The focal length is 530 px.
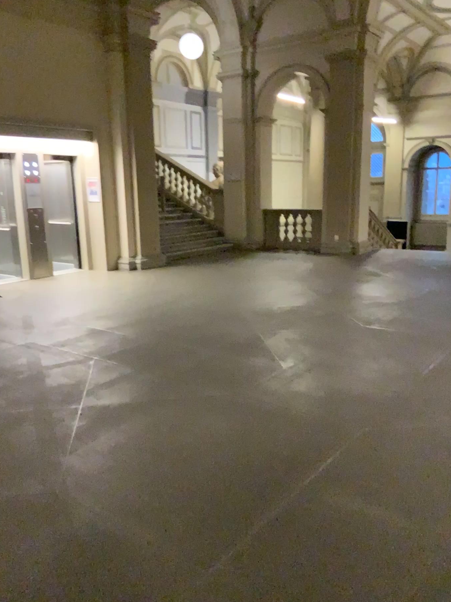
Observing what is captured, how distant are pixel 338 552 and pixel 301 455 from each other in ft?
2.79

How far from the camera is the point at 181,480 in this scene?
2.86 m

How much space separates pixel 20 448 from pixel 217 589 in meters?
1.70

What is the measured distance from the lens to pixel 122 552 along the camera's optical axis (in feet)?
7.53

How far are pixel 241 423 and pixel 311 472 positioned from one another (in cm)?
74

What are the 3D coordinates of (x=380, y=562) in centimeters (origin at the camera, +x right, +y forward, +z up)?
(64, 220, -108)

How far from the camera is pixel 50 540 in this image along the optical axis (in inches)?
93.8

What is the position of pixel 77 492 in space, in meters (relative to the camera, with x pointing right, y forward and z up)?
(-0.77, 2.75, -1.00)

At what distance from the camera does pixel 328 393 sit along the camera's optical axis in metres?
4.01

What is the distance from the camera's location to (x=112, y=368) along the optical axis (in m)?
4.60

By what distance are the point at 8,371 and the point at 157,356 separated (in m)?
1.30

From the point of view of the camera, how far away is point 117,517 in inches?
100

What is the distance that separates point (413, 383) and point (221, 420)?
1621mm

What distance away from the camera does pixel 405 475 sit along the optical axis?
285 centimetres

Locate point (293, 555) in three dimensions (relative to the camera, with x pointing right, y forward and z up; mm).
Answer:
(291, 2262, -1081)

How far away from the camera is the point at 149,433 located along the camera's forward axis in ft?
11.2

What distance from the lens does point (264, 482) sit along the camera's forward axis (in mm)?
2821

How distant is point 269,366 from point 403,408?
4.15 feet
